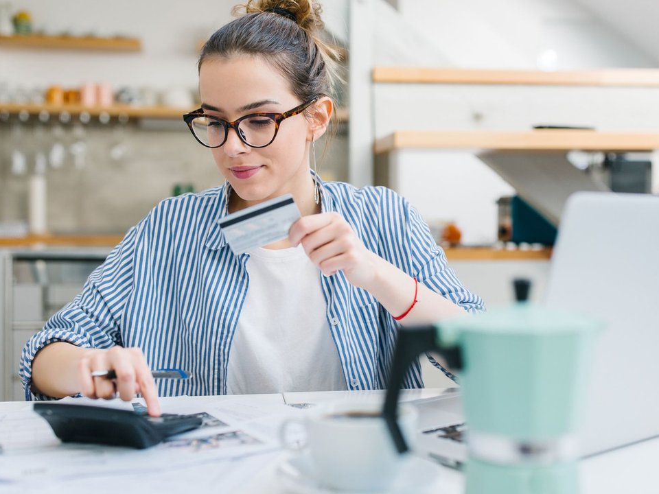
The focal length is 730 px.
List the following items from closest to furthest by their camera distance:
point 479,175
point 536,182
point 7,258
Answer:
point 536,182 → point 7,258 → point 479,175

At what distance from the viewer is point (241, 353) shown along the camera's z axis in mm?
1273

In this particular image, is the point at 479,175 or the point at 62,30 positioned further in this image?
the point at 479,175

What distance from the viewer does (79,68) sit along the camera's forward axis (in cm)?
420

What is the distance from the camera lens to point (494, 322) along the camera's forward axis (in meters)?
0.48

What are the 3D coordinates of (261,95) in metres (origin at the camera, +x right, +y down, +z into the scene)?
(-0.11, -0.25, 1.19)

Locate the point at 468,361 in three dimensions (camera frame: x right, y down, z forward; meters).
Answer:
(0.09, 0.08, 0.49)

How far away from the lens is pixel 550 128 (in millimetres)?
2551

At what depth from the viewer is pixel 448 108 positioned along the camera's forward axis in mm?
2776

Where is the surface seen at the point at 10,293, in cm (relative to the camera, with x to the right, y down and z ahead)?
(-148, 22, 346)

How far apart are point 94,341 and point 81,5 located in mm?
3464

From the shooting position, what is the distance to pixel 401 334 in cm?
49

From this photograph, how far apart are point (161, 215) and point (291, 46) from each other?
395mm

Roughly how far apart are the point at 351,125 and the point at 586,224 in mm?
2195

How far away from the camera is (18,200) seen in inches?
164

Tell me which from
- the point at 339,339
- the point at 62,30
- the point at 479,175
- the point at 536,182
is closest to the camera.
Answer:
the point at 339,339

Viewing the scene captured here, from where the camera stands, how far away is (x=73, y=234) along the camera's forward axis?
163 inches

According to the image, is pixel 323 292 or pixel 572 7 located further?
pixel 572 7

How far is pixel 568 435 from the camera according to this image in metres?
0.50

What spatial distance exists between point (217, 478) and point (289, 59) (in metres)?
0.81

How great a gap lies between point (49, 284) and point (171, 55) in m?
1.56

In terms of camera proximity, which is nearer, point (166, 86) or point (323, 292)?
point (323, 292)

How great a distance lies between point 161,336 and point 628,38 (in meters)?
4.87
